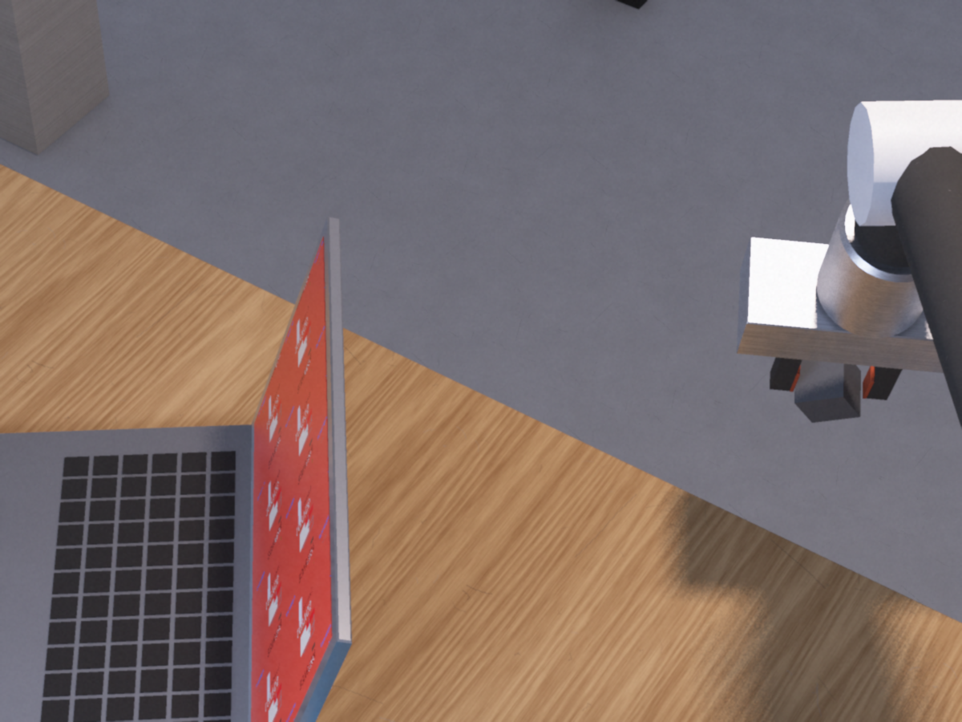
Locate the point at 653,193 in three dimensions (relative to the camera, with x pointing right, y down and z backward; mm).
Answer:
(238, -230, -2964)

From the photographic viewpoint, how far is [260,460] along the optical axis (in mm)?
1367

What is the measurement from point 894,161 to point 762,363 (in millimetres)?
1687

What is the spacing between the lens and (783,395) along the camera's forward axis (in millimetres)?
2708

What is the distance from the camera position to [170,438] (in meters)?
1.414

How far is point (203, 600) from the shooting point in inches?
52.11

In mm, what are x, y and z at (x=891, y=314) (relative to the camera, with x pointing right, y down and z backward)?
(227, -26, -1191)

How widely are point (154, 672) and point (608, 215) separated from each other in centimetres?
173.1

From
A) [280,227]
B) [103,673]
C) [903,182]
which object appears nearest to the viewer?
[903,182]

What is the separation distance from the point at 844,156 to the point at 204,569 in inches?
73.46

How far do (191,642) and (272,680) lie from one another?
10.4 centimetres

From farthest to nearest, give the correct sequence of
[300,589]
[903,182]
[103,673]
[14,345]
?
[14,345] → [103,673] → [300,589] → [903,182]

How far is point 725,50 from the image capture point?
125.32 inches

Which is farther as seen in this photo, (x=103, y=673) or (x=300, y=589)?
(x=103, y=673)

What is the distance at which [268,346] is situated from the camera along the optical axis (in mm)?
1490

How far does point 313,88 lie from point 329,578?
2056 mm

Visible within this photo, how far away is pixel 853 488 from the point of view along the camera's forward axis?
8.542 ft

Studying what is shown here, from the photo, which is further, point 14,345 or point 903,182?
point 14,345

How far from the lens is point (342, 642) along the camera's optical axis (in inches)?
42.61

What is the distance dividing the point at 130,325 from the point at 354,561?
264 mm

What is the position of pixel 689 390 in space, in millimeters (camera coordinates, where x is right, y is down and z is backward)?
(262, 37, -2711)

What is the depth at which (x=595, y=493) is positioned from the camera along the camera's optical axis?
1.404 m

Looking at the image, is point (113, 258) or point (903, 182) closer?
point (903, 182)
